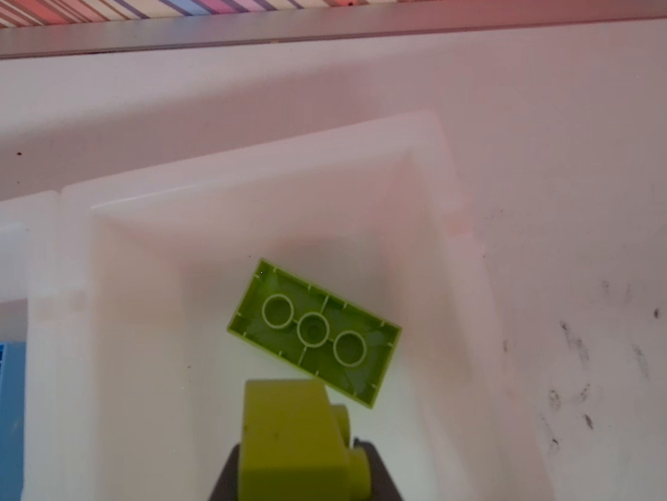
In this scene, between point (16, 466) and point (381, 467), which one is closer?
point (381, 467)

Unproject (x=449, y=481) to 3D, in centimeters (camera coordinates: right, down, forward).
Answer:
(4.4, 8.4, 16.8)

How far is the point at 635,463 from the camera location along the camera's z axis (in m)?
0.18

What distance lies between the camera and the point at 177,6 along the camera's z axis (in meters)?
0.25

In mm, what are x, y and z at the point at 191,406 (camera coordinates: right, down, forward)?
(-62, 62, 173)

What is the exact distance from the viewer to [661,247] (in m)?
0.20

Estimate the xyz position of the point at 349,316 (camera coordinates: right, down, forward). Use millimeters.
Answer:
(5, 25, 168)

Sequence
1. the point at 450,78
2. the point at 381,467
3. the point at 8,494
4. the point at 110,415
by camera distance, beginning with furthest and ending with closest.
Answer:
the point at 450,78 > the point at 8,494 > the point at 110,415 > the point at 381,467

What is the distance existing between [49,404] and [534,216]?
207 mm

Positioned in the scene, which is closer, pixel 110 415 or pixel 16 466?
pixel 110 415

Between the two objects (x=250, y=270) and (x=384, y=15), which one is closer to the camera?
(x=250, y=270)

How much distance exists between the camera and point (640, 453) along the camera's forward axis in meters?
0.18

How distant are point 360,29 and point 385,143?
153 millimetres

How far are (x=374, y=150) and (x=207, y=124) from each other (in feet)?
0.41

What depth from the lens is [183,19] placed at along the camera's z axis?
0.25 meters

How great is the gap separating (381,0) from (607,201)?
0.544 ft

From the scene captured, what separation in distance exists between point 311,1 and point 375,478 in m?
0.25

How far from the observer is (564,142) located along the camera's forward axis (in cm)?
21.5

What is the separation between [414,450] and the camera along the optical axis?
176mm

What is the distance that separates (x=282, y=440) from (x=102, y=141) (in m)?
0.20

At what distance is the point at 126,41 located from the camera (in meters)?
0.24

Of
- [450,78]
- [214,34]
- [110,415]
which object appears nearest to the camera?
[110,415]

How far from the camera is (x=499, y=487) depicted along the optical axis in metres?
0.12
